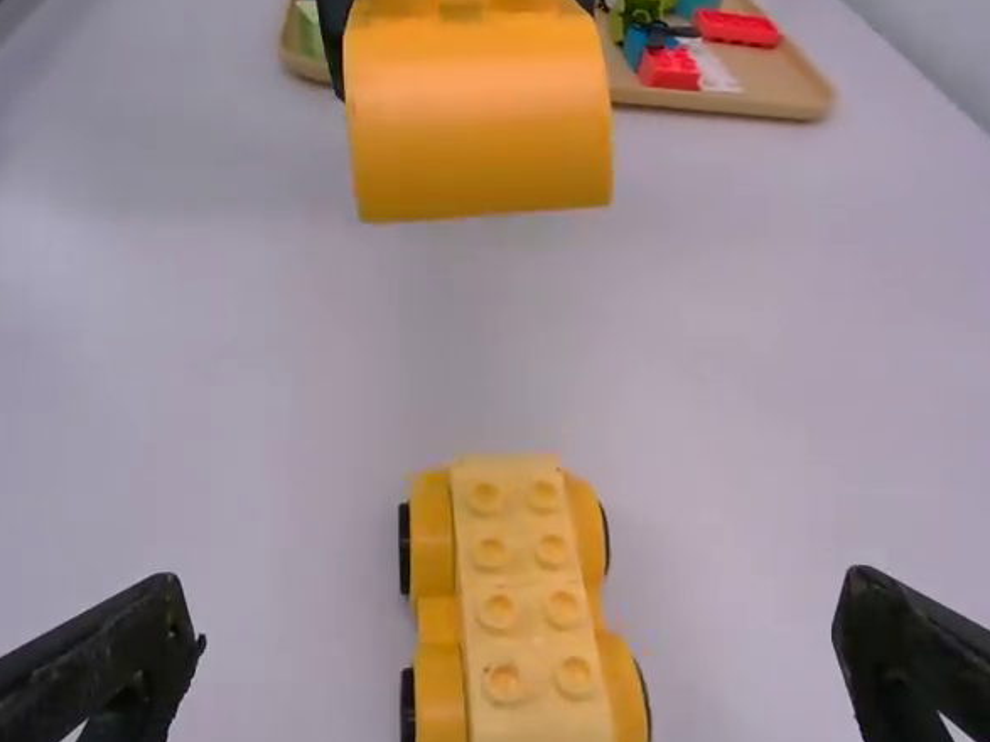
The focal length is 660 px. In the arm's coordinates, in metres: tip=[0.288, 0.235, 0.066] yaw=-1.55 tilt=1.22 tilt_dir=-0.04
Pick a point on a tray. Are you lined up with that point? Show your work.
Tray: at (763, 98)
Spot straight below the gripper: (471, 738)
Error right in the image ≈ 0.182 m
Error up in the image ≈ 0.393 m
Image right, in the arm's axes = (cos(yaw), sin(yaw)) = (cos(-1.55), sin(-1.55)) = (0.021, -1.000)
Image up, in the arm's axes = (-sin(yaw), cos(yaw)) = (1.000, 0.021)
Move = error right × image right + error up × image up = 0.182 × (0.021, -1.000) + 0.393 × (1.000, 0.021) = (0.397, -0.174) m
Goal = tip + move = (0.288, 0.235) + (0.397, -0.174) = (0.685, 0.061) m
Length of the move = √(0.397² + (-0.174)²) = 0.433 m
Lined up (within 0.02 m)? 0.433 ≥ 0.02, so no
